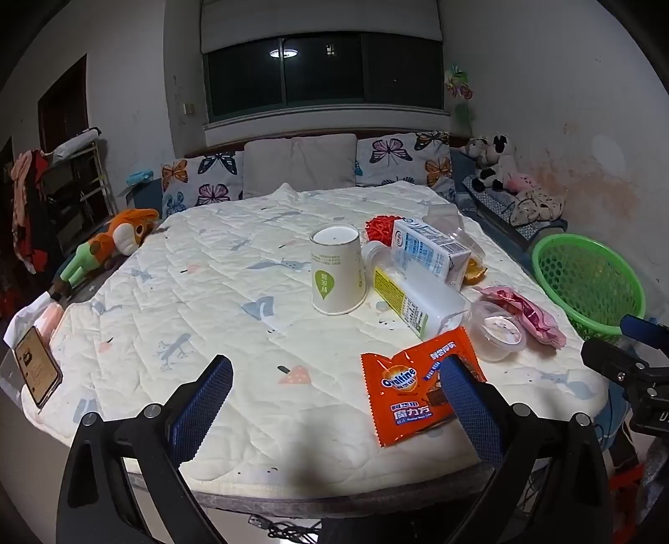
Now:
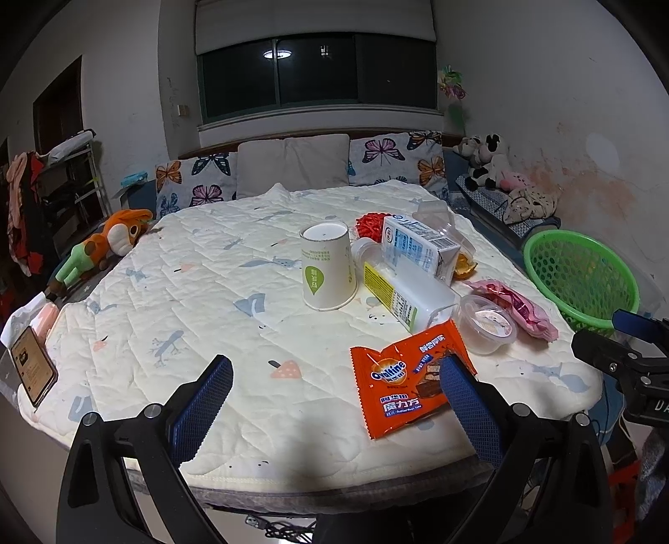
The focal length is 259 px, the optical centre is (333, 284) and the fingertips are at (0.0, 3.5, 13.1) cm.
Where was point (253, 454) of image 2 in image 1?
[261, 461]
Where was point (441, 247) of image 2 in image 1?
[452, 253]
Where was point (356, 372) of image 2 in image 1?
[367, 379]
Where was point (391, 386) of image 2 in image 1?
[402, 393]
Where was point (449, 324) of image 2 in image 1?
[459, 331]
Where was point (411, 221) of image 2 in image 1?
[421, 225]
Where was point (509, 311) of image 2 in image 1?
[518, 317]
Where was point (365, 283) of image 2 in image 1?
[375, 287]
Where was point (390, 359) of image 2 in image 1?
[401, 366]
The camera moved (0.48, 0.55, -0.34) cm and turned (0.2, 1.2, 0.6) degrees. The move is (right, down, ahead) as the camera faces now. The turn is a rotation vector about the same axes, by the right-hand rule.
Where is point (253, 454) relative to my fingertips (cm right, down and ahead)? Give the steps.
Same point in image 1: (261, 461)
Lens distortion: too large to triangulate
Estimated depth ≈ 16.1 cm
Right of the camera ≈ -6.2 cm
Down from the camera ≈ 13.1 cm
From the fingertips = (right, down, depth) - fingertips = (-6.2, 13.1, 16.1) - (0.0, 3.5, 13.1) = (-6.2, 9.6, 3.0) cm
Between the fingers? no
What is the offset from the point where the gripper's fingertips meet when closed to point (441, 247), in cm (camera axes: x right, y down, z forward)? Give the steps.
Same point in image 1: (452, 253)
Lens distortion: small
Without the rotation = (452, 253) rotated by (-0.2, -1.2, -0.6) degrees = (445, 253)
Shift in y = 253 - 247 = 6 px, too small to triangulate
Estimated depth ≈ 26.4 cm
Right of the camera ≈ 11.8 cm
Down from the camera ≈ -4.1 cm
From the fingertips = (right, down, depth) - fingertips = (11.8, -4.1, 26.4) - (0.0, 3.5, 13.1) = (11.8, -7.6, 13.3) cm
Between the fingers? no
